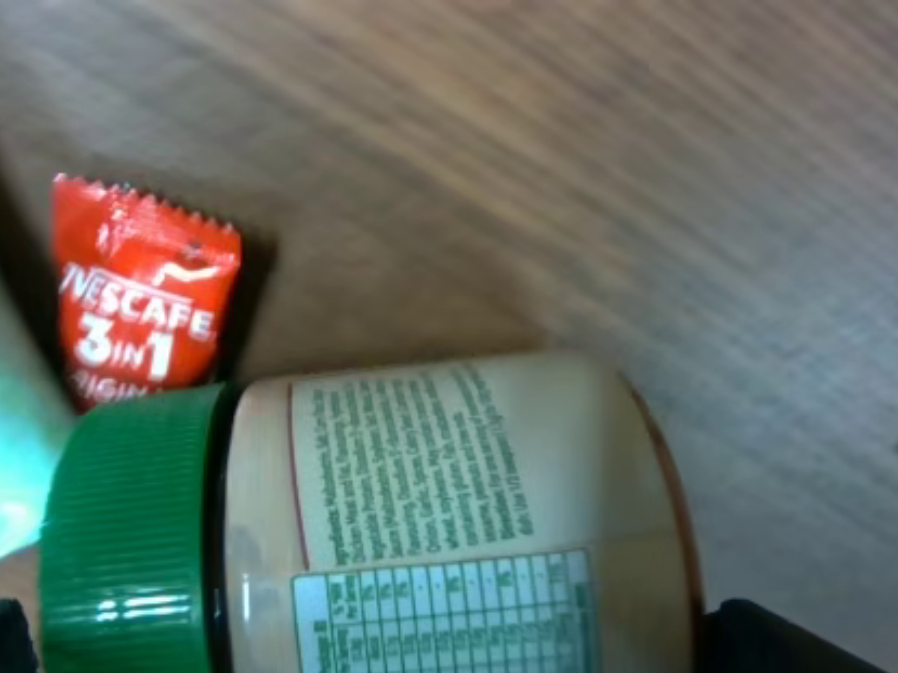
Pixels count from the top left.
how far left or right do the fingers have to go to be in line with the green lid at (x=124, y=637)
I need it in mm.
30 mm left
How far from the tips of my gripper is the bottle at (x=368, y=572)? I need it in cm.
1.4 cm
